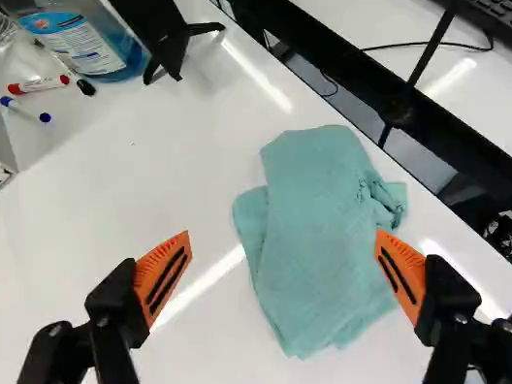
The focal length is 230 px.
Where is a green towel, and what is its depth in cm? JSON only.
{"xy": [317, 244], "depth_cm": 22.3}
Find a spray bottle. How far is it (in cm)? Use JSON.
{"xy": [83, 36], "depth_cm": 29.4}
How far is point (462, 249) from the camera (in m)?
0.243
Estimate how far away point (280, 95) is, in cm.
32.6
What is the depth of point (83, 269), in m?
0.295
